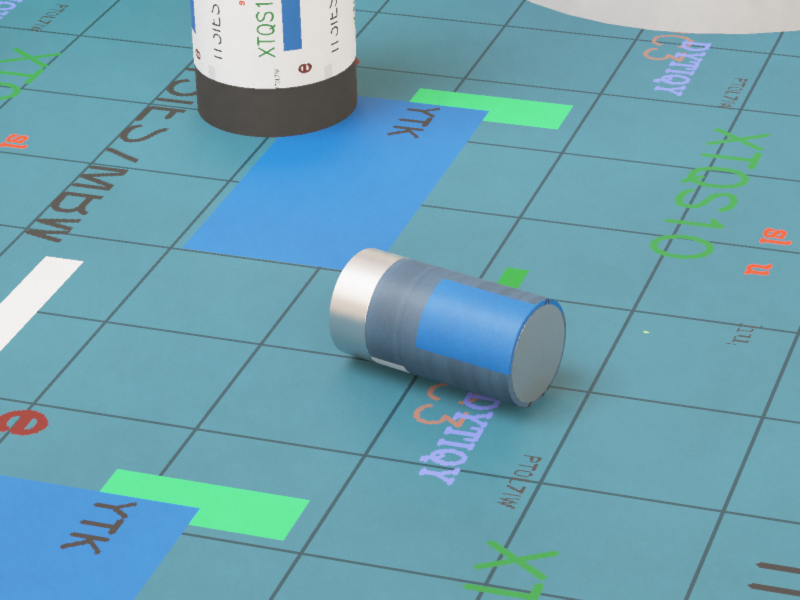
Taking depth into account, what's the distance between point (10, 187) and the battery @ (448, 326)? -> Between point (10, 187) and the battery @ (448, 326), the distance is 16.9 cm.
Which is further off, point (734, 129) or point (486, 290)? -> Between point (734, 129) and point (486, 290), the more distant from the lens is point (734, 129).
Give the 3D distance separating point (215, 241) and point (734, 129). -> A string stretched from point (215, 241) to point (734, 129) would measure 15.4 cm.
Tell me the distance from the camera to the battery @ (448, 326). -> From the viewpoint of this photo, the battery @ (448, 326) is 62.0 cm away.
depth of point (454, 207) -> The camera depth at point (454, 207) is 71.9 cm.
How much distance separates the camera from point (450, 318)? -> Point (450, 318) is at a depth of 62.0 cm.
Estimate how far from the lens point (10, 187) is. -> Point (10, 187) appears at a camera distance of 73.6 cm.
